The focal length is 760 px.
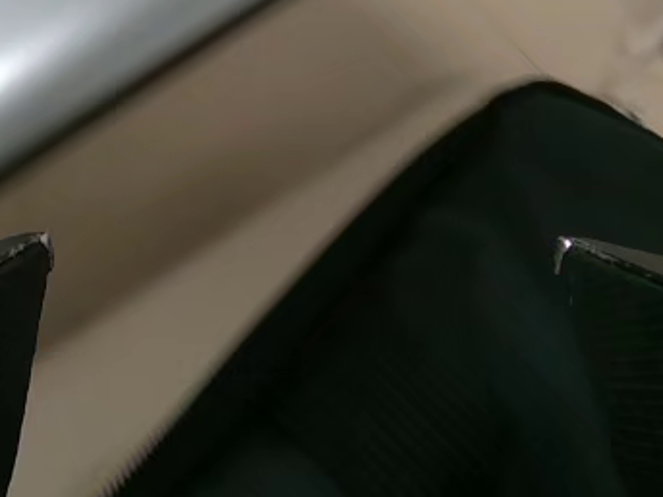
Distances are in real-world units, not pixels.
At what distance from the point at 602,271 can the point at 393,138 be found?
131 mm

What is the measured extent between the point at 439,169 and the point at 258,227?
0.157ft

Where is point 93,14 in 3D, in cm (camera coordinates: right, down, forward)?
(-3.9, -3.9, 12.0)

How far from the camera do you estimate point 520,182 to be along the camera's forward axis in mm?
190

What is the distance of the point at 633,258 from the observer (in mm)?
94

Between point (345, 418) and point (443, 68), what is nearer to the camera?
point (345, 418)

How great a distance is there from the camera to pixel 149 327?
17.0 cm

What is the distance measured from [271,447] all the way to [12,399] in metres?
0.07

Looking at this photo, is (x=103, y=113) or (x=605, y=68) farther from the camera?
(x=605, y=68)

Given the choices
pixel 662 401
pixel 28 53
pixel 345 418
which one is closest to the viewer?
pixel 662 401

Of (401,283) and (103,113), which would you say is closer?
(103,113)

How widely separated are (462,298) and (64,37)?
0.317 ft

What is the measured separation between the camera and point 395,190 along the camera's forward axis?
0.19 m

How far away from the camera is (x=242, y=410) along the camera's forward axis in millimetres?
150

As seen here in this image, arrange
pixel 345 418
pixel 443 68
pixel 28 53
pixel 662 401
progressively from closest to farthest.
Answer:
pixel 662 401, pixel 28 53, pixel 345 418, pixel 443 68

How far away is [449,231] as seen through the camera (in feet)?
0.59

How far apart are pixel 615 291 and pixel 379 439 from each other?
2.70 inches

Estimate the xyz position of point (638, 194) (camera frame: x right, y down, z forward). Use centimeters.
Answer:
(7.6, -1.4, 19.9)

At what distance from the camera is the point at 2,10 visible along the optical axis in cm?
11.6

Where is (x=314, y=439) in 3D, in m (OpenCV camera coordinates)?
(-0.004, 0.036, 0.148)

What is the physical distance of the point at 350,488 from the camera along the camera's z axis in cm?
14.5

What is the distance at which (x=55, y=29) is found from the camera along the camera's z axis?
0.12 meters
